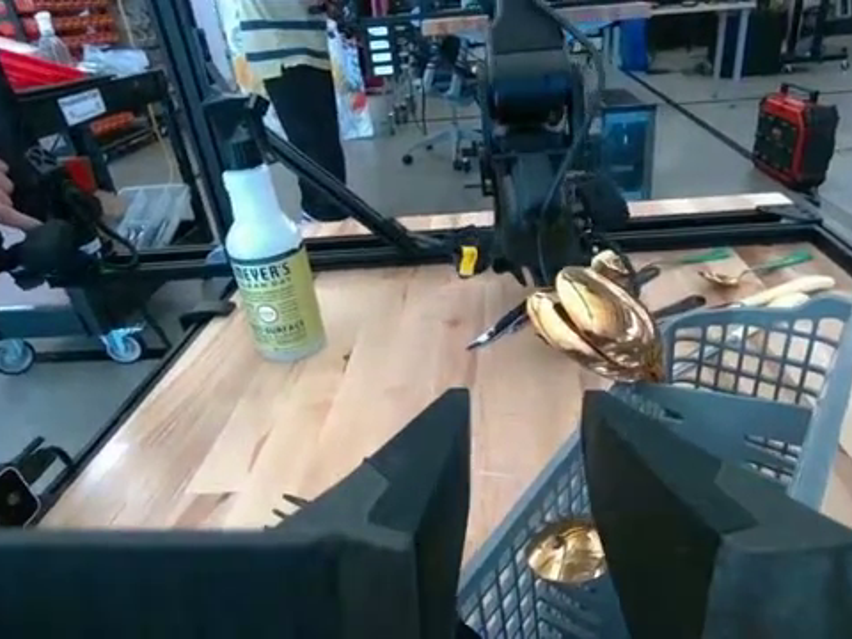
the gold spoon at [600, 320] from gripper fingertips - 18.9 cm
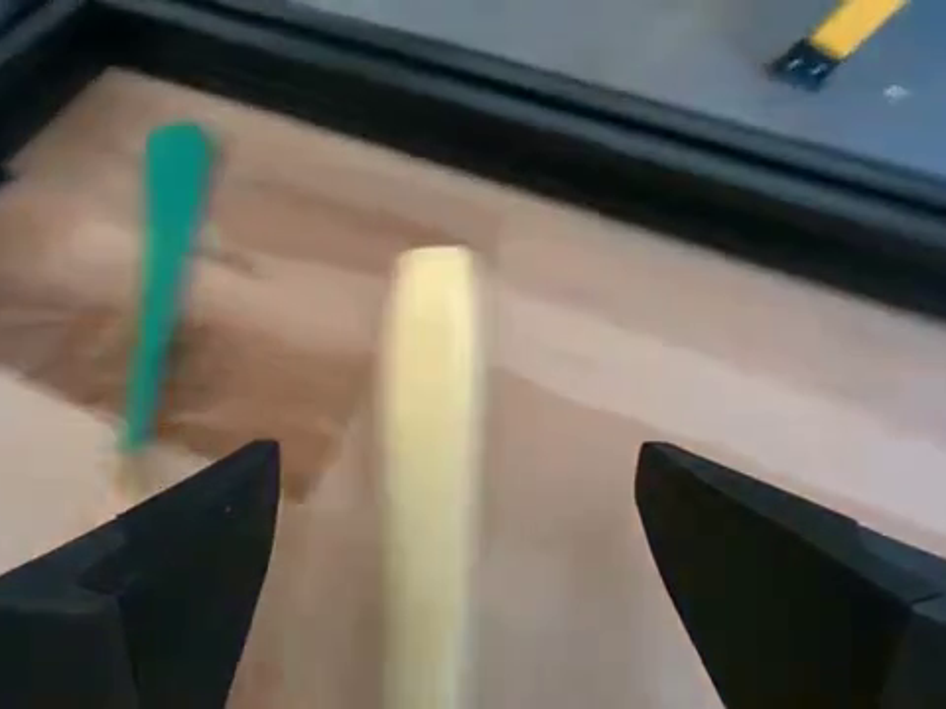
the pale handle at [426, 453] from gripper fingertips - 1.3 cm
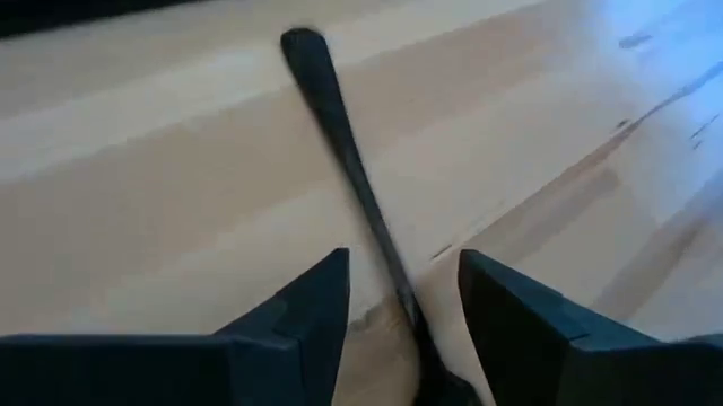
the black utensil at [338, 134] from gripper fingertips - 5.8 cm
